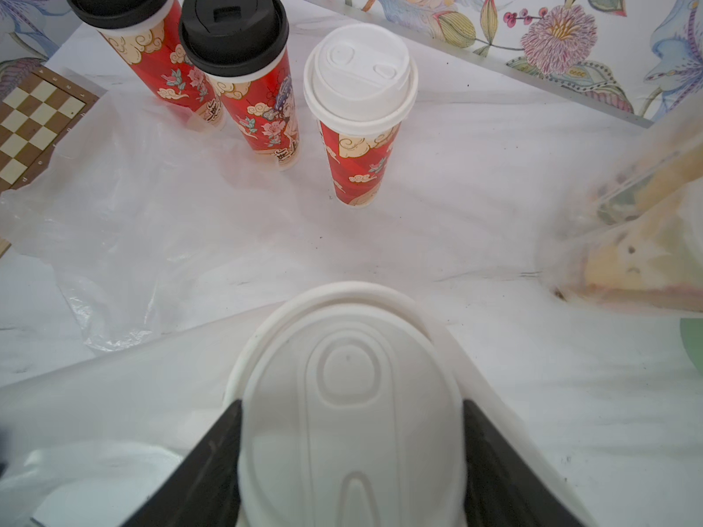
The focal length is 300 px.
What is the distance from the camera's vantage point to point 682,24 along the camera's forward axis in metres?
0.344

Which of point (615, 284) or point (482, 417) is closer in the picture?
point (482, 417)

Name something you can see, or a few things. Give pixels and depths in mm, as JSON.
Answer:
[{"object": "black-lidded cup", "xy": [143, 51], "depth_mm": 274}, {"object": "spare white-lidded cup", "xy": [357, 136], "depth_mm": 224}]

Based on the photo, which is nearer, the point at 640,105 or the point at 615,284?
the point at 615,284

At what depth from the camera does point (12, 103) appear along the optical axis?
1.270ft

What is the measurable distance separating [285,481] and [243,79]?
265mm

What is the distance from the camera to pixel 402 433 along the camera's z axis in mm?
81

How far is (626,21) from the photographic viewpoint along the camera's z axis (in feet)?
1.191

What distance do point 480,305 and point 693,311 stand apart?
164 millimetres

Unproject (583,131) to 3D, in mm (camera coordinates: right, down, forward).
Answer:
(324, -172, 407)

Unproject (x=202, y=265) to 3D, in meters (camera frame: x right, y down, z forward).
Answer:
(-0.181, 0.002, 0.358)

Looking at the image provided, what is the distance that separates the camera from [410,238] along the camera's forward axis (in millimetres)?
368

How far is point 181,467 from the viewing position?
6.9cm

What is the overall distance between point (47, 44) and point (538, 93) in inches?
31.44

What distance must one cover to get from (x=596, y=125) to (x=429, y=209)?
272 millimetres

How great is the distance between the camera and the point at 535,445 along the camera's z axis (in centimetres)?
31.6

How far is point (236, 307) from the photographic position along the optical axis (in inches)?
13.65

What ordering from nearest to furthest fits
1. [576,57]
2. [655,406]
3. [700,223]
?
[700,223]
[655,406]
[576,57]
